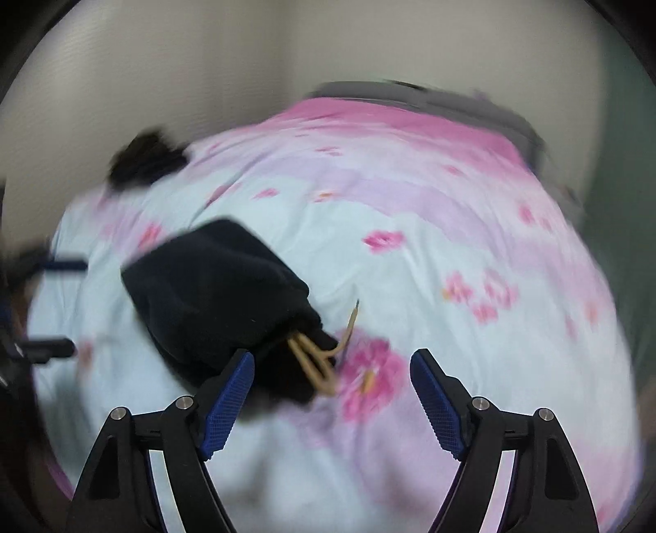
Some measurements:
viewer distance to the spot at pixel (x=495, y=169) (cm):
72
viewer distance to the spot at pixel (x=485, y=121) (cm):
127
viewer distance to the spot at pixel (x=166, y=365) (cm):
20
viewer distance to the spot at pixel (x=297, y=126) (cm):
119
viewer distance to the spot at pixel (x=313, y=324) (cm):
20
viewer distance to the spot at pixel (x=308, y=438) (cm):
18
